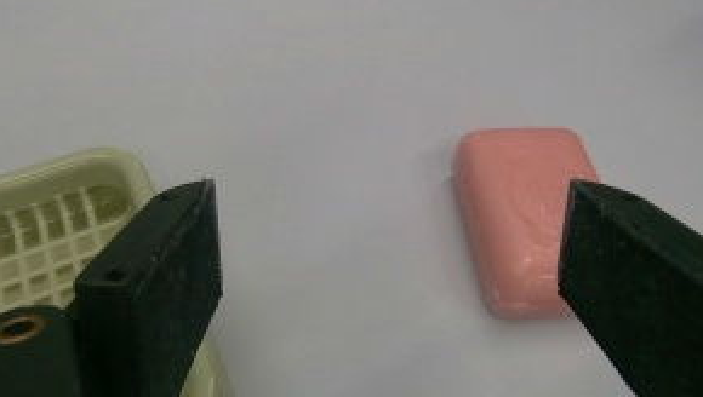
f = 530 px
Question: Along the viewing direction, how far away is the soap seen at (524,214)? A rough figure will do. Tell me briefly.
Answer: Around 20cm.

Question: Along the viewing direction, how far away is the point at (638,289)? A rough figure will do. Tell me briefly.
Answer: Around 8cm.

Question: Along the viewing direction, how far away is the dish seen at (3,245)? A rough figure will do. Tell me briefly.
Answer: Around 19cm.

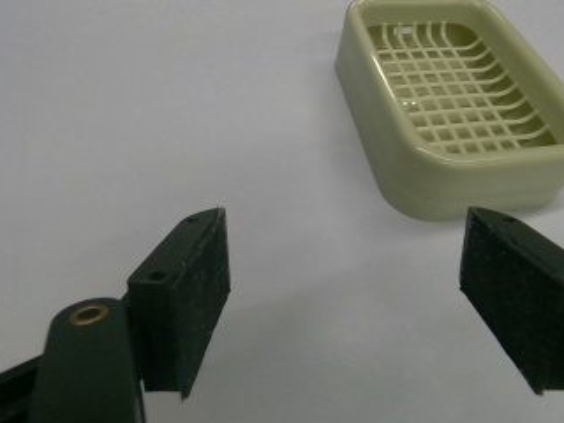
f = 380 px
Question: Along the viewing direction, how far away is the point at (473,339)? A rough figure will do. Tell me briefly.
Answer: Around 13cm.

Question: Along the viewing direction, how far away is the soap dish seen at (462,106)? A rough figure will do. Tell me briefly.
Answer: Around 18cm.

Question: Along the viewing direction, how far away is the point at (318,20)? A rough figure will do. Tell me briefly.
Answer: Around 24cm.

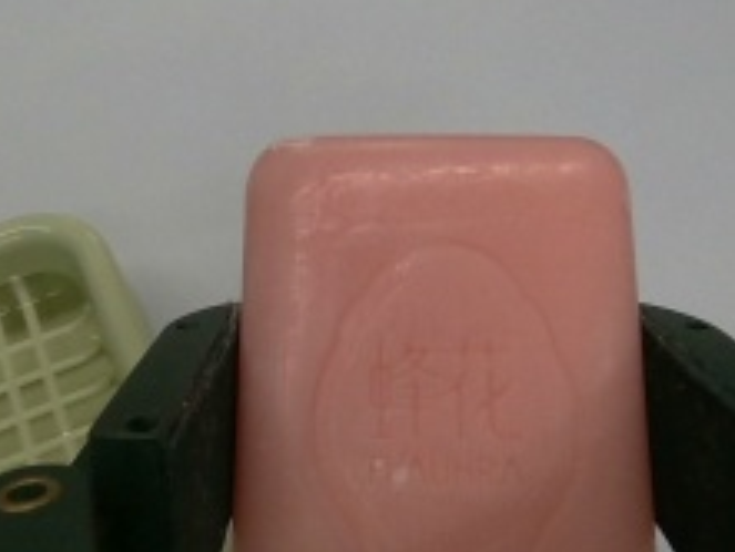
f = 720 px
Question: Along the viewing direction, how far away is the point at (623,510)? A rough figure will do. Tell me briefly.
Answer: Around 7cm.

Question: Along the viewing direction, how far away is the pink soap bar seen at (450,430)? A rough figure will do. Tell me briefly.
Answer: Around 7cm.

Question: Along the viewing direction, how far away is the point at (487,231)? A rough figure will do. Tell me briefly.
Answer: Around 8cm.

